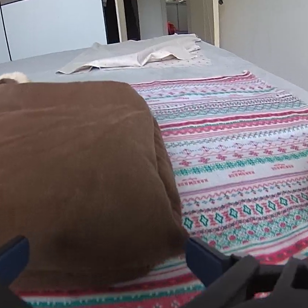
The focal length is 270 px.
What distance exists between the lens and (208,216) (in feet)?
0.971

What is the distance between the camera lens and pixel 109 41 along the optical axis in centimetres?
226.0

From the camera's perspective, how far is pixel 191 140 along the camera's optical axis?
1.474ft

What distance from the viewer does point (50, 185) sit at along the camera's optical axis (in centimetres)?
22.0

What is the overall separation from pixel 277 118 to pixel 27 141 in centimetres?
46.9

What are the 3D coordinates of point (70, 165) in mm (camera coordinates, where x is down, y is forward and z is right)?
(11, 245, -77)

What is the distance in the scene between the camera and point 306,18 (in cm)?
121.3

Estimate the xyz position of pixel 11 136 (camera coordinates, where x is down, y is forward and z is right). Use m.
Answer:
(-0.024, 0.296, -0.171)

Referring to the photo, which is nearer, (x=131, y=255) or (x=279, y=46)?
(x=131, y=255)

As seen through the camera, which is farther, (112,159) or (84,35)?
(84,35)

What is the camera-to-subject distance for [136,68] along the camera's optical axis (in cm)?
93.2

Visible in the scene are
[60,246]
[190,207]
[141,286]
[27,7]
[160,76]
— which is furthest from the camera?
[27,7]

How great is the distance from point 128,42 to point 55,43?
1.054m

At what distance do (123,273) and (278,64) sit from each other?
177.2 cm

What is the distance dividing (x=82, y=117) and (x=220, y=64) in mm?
765

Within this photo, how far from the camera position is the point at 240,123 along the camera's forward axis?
499mm

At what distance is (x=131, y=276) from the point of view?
22.4 cm

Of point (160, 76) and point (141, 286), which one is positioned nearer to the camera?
point (141, 286)

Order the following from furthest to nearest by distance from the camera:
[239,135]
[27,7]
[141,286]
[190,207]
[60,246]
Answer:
[27,7] → [239,135] → [190,207] → [141,286] → [60,246]

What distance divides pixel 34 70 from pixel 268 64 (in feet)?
4.873

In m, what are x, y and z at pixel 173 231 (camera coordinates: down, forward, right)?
(0.056, 0.191, 0.015)

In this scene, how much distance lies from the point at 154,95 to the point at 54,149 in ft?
1.374

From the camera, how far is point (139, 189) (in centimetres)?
21.1
